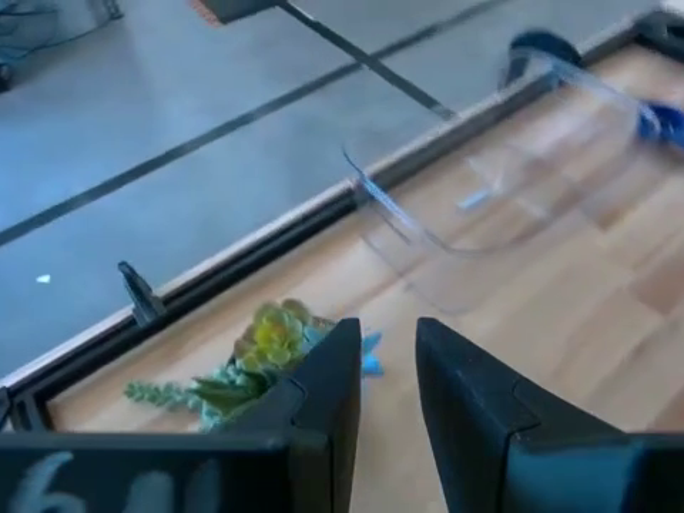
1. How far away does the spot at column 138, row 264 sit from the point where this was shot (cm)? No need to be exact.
159 centimetres
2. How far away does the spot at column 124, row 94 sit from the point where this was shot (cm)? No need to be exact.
221 centimetres
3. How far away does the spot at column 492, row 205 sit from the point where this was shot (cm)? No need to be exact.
49 centimetres
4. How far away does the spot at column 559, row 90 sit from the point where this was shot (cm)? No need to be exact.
60 centimetres
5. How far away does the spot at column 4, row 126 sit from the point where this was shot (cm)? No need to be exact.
213 centimetres
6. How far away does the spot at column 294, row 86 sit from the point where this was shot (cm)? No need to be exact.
217 centimetres
